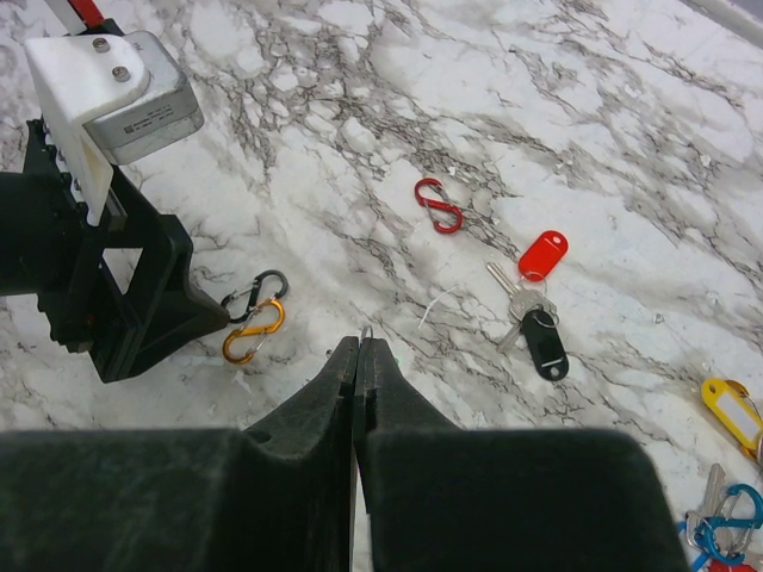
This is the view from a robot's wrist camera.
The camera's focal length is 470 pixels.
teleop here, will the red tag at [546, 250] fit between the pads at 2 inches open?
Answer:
Yes
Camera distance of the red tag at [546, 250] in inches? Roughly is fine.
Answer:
13 inches
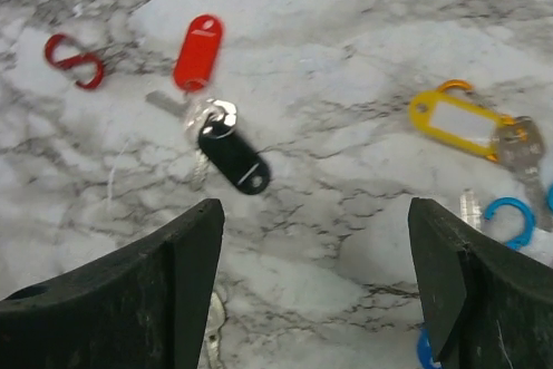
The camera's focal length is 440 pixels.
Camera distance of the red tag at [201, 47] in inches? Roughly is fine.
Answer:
10 inches
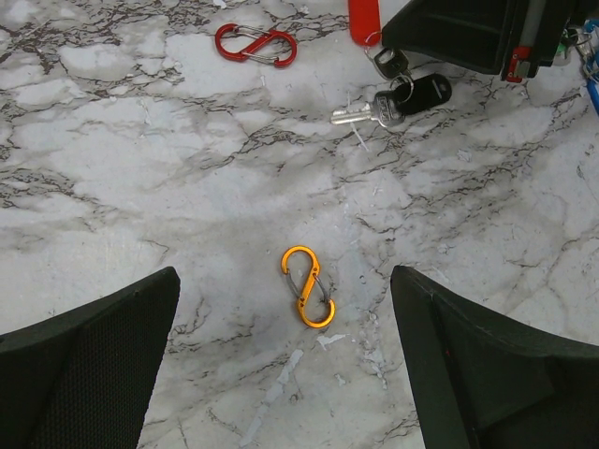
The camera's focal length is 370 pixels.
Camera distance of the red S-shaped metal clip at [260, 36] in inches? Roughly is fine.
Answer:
9 inches
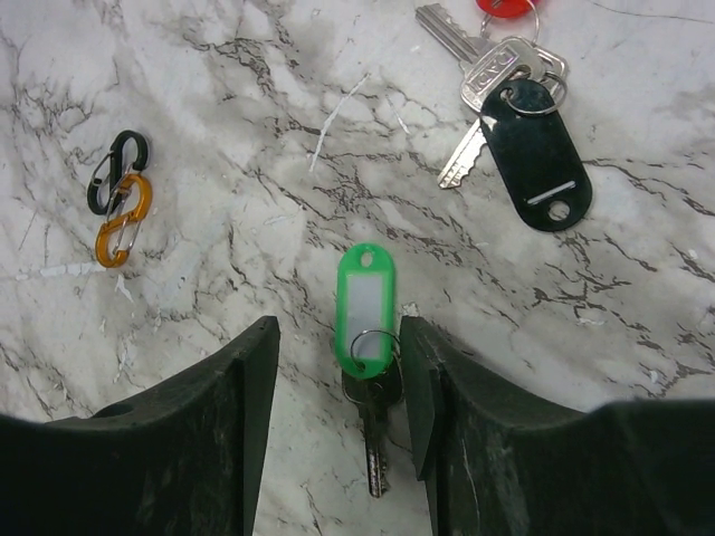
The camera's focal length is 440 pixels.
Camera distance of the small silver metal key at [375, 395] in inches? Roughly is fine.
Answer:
6 inches
